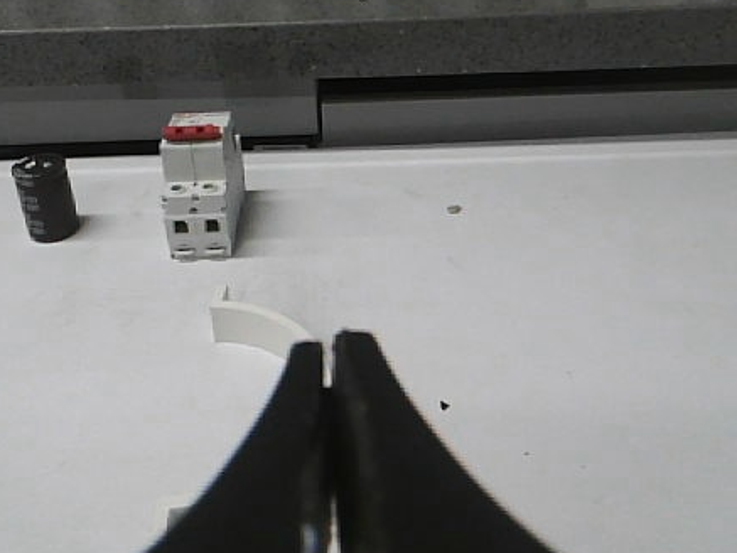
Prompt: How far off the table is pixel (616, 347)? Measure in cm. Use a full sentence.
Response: Pixel (616, 347) is 0.0 centimetres above the table.

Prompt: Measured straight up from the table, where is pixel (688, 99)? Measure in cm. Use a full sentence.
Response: Measured up from the table, pixel (688, 99) is at 2.5 centimetres.

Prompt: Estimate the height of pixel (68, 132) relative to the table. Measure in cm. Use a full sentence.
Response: Pixel (68, 132) is 1.9 centimetres above the table.

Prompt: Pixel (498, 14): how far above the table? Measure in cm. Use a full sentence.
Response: Relative to the table, the height of pixel (498, 14) is 9.6 centimetres.

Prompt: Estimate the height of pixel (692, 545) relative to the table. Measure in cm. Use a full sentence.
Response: Pixel (692, 545) is 0.0 centimetres above the table.

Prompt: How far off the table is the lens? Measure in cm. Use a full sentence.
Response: The lens's height over the table is 26.2 centimetres.

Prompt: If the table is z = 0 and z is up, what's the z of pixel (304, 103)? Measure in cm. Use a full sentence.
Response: Pixel (304, 103) is 3.4 centimetres above the table.

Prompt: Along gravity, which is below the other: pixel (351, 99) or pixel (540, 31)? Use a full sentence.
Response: The one that's lower is pixel (351, 99).

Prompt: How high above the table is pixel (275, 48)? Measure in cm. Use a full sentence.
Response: Pixel (275, 48) is 8.0 centimetres above the table.

